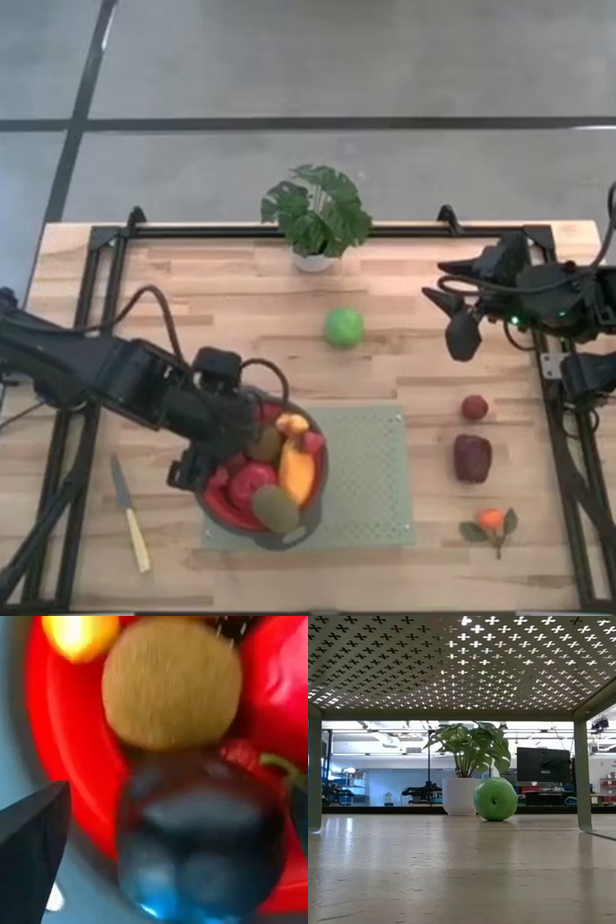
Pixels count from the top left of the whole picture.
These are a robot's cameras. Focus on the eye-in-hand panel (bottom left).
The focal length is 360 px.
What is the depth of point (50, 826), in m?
0.090
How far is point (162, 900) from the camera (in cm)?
10.0
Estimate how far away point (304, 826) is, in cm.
10.0
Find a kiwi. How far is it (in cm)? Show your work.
Pixel: (171, 682)
Opposite edges: (101, 684), (241, 684)
Size in the image = 241 - 101 = 140 px
Physical size ≈ 5.3 cm
Distance from the camera = focal length * physical size / size in the image = 360 * 5.3 / 140 = 13.6 cm
